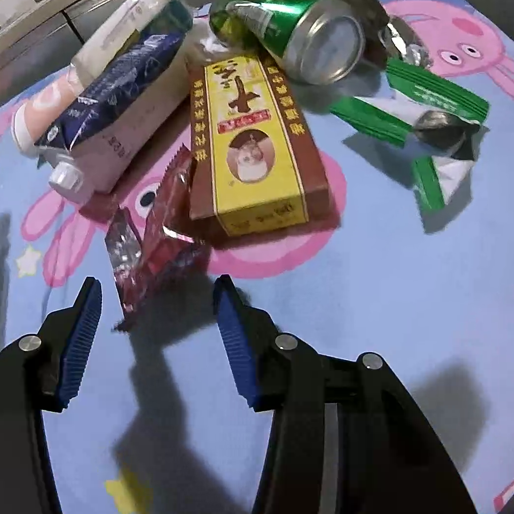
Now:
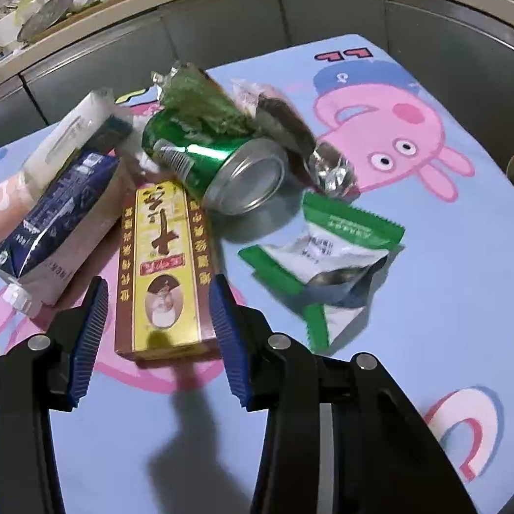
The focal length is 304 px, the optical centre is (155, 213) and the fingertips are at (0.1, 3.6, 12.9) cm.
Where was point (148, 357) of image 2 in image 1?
[232, 229]
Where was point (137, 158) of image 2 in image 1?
[202, 44]
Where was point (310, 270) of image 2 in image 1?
[415, 111]
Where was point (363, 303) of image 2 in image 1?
[470, 163]
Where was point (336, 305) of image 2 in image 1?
[447, 156]
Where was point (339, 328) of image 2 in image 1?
[453, 186]
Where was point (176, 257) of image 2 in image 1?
[260, 112]
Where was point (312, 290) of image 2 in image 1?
[417, 139]
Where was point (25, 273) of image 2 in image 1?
[78, 144]
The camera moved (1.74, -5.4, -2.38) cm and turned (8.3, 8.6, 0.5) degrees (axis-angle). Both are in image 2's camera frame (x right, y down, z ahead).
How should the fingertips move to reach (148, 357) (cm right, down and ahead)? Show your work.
Match in image 1: (232, 229)
Lens distortion: too large to triangulate
Estimated depth ≈ 15.4 cm
Right of the camera ≈ -0.4 cm
Down from the camera ≈ 7.9 cm
Offset = (right, down, depth) - fingertips = (-0.4, 7.9, 15.4) - (0.1, 3.6, 12.9) = (-0.5, 4.3, 2.5) cm
Would the fingertips close on that exact spot? no
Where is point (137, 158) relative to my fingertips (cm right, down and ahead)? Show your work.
Match in image 1: (202, 44)
Lens distortion: too large to triangulate
Estimated depth ≈ 23.9 cm
Right of the camera = (x - centre x) × depth / focal length = (137 - 155) × 23.9 / 304 = -1.4 cm
Down from the camera = (y - centre y) × depth / focal length = (158 - 213) × 23.9 / 304 = -4.3 cm
Offset = (right, down, depth) - fingertips = (-1.4, -4.3, 23.9) - (0.1, 3.6, 12.9) = (-1.5, -7.9, 11.0) cm
Would the fingertips close on that exact spot? no
